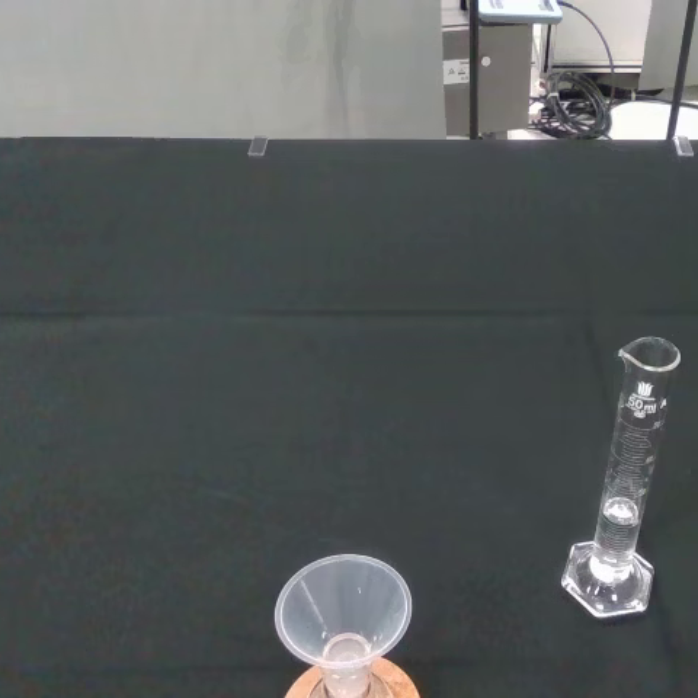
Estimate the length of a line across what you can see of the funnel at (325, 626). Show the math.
Actual span ≈ 6.1 cm
Opposite edges: (275, 626), (407, 626)
Span in the image = 407 - 275 = 132 px
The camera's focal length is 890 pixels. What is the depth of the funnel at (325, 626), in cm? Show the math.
Distance from the camera = focal length · actual span / span in the image = 890 · 6.1 / 132 = 41.1 cm
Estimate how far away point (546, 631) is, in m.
0.563
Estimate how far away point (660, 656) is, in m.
0.553
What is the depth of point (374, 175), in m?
0.995
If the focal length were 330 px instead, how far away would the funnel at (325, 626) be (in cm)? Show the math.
Distance from the camera = focal length · actual span / span in the image = 330 · 6.1 / 132 = 15.2 cm
